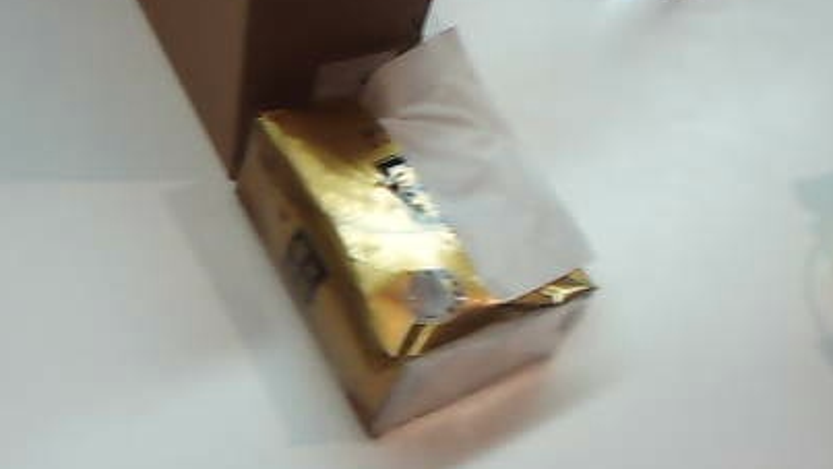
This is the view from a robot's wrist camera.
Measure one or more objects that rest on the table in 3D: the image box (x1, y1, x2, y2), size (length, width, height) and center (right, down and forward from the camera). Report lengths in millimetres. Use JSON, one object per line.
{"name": "gold cardboard box", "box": [238, 101, 593, 436], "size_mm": [132, 99, 64], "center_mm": [-7, 6, 407]}

